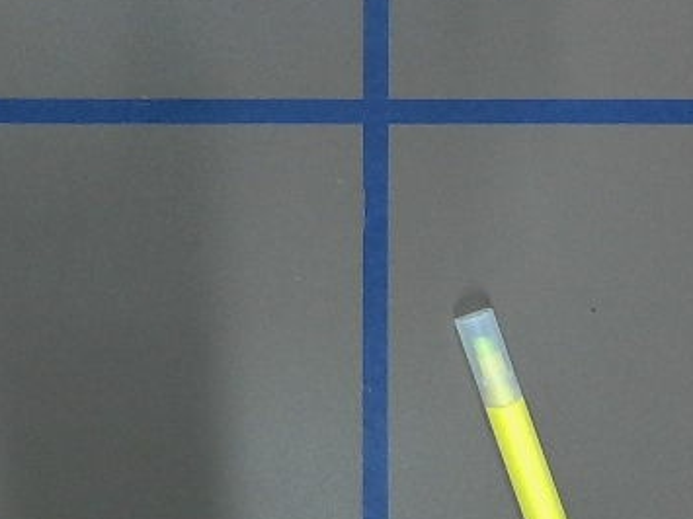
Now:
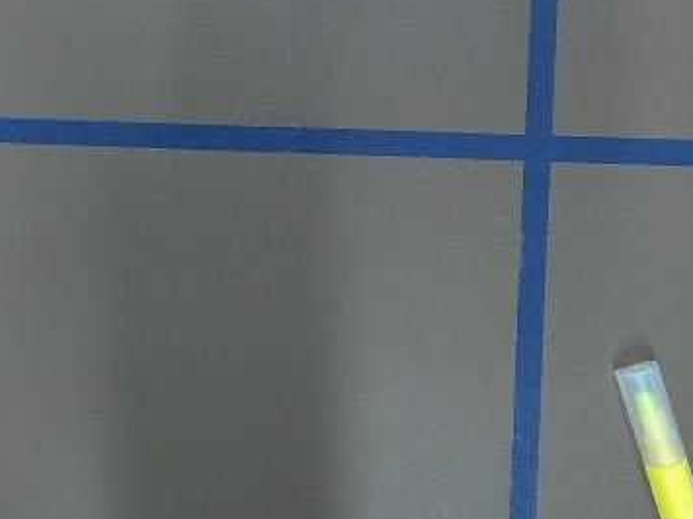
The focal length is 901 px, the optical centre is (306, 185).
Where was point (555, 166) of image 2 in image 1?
[393, 128]
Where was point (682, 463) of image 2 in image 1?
[518, 401]
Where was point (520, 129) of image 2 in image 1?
[358, 94]
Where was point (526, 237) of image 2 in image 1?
[368, 196]
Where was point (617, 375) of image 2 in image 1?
[457, 323]
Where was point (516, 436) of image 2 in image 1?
[365, 386]
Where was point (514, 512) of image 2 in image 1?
[366, 459]
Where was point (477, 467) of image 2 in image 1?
[330, 418]
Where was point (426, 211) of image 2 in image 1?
[273, 175]
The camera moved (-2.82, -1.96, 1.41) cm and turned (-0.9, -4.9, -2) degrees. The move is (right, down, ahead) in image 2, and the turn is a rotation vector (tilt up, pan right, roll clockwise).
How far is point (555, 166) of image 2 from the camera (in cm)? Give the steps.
In image 1: (393, 128)
Lens distortion: small
Without the rotation = (393, 128) rotated by (0.9, 4.9, 2) degrees = (474, 117)
Disparity in x = 474 - 555 = -81 px
Pixels from centre = 474 - 306 = 168 px
Depth = (focal length · move right - pixels from centre · move ahead) / disparity = (901 · (-2.82) - 168 · 1.41) / (-81) = (-2540.82 - 236.88) / (-81) = -2777.7 / (-81) = 34.3 cm
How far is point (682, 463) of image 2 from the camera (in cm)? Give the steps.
In image 1: (518, 401)
Lens distortion: small
Without the rotation = (518, 401) rotated by (0.9, 4.9, 2) degrees = (593, 400)
Disparity in x = 593 - 682 = -89 px
Pixels from centre = 593 - 306 = 287 px
Depth = (focal length · move right - pixels from centre · move ahead) / disparity = (901 · (-2.82) - 287 · 1.41) / (-89) = (-2540.82 - 404.67) / (-89) = -2945.49 / (-89) = 33.1 cm
